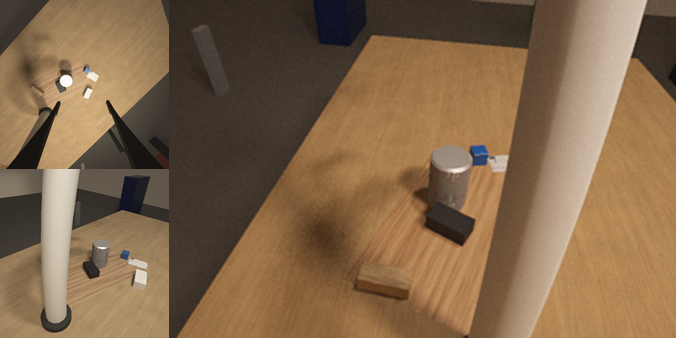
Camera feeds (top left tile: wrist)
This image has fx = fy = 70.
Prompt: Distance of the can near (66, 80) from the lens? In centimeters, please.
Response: Somewhere near 38.5 cm.

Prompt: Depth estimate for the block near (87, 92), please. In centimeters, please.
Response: 51.8 cm, roughly.

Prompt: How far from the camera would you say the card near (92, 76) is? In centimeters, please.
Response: The card near (92, 76) sits about 52.6 cm away.

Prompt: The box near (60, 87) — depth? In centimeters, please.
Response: The box near (60, 87) sits about 46.6 cm away.

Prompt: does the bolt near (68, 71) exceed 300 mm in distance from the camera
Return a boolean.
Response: True

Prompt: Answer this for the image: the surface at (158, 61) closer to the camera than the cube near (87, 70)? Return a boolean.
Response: False

